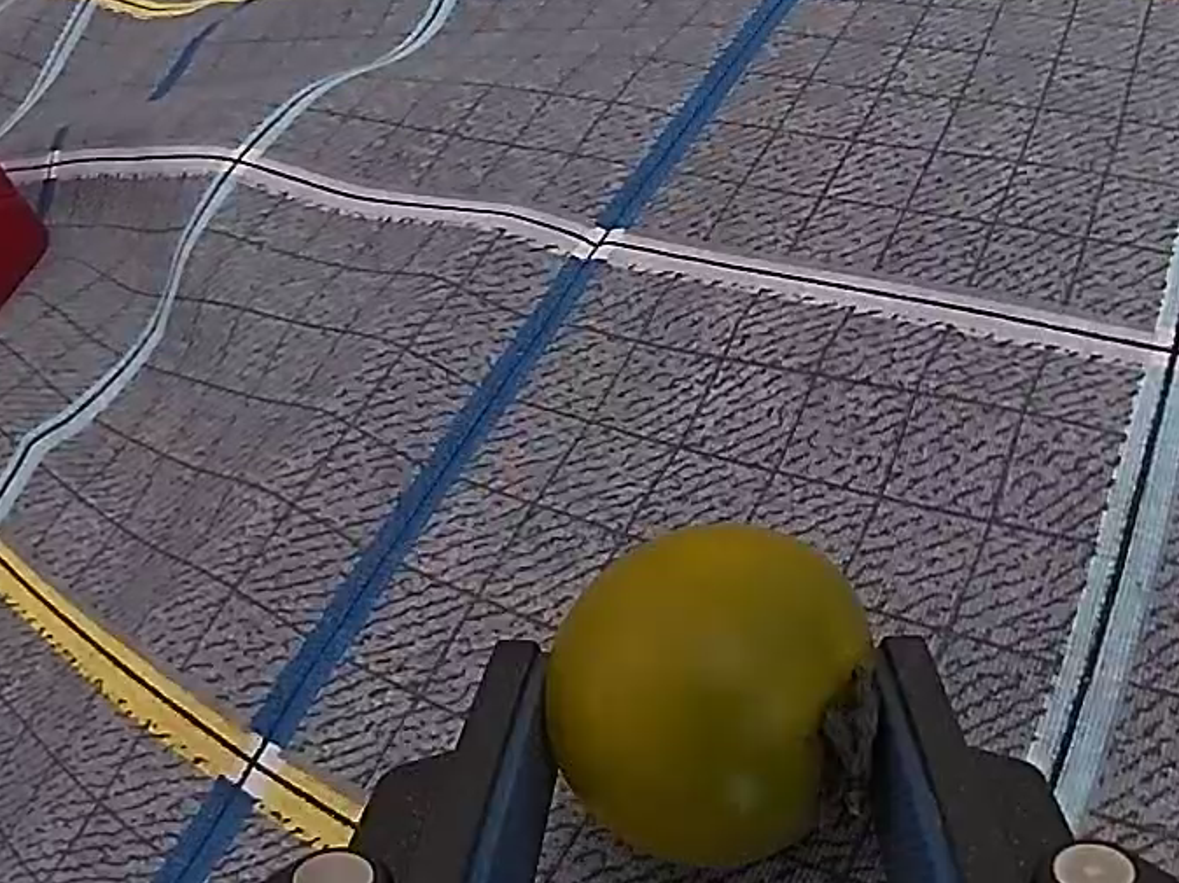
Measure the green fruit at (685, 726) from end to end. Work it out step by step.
Physical size: about 3.7 cm
Edge pixels: (643, 853), (752, 526)
Size in pixels = sqrt((752 - 643)^2 + (853 - 526)^2) = 345 px
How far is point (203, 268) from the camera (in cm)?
22.6
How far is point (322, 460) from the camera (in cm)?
17.9
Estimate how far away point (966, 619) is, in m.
0.132
